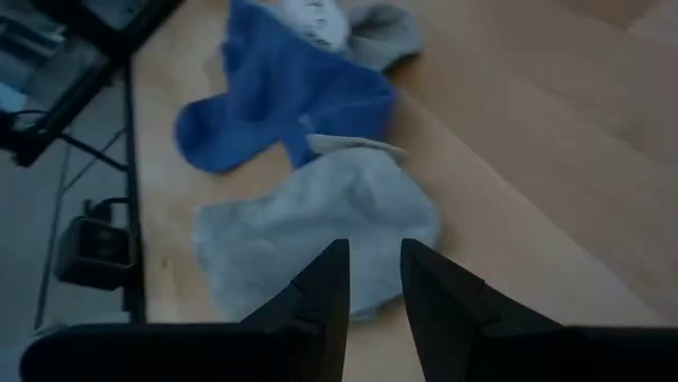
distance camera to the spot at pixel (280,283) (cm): 16.8
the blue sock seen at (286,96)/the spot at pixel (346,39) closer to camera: spot at pixel (346,39)
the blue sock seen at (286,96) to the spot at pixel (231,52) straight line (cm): 5.6
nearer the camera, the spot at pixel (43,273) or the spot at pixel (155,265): spot at pixel (155,265)
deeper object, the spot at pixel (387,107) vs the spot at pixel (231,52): spot at pixel (231,52)
